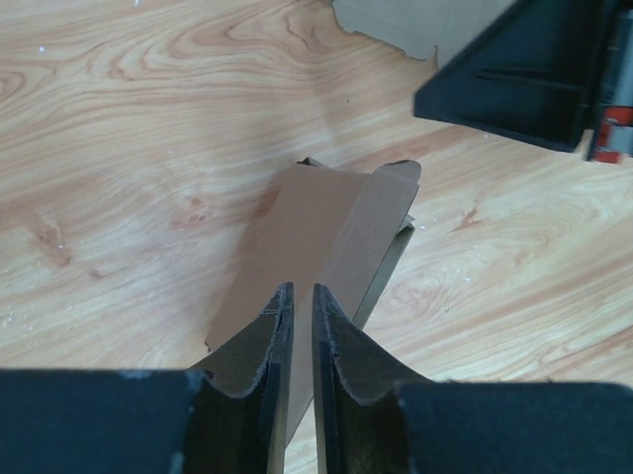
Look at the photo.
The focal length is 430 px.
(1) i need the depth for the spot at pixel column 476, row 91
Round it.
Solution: 7 inches
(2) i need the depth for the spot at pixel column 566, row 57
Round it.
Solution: 6 inches
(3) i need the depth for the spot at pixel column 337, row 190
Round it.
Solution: 8 inches
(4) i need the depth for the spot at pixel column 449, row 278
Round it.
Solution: 13 inches
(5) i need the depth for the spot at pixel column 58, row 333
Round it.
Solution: 10 inches
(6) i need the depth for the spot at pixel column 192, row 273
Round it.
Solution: 11 inches
